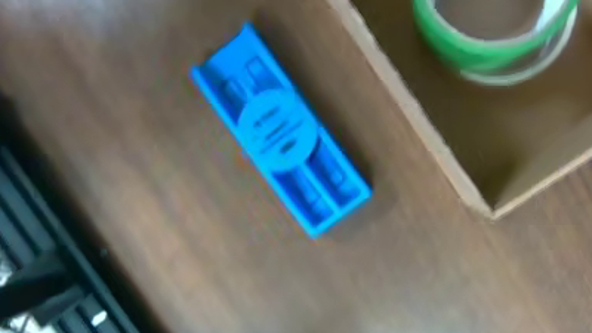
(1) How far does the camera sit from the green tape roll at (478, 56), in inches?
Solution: 11.5 inches
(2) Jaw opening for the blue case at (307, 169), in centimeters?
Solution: 5.1 centimeters
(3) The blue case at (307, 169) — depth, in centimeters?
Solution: 32.5 centimeters
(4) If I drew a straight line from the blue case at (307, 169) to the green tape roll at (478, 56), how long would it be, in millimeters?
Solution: 129 millimeters
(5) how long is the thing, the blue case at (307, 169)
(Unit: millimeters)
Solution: 142 millimeters
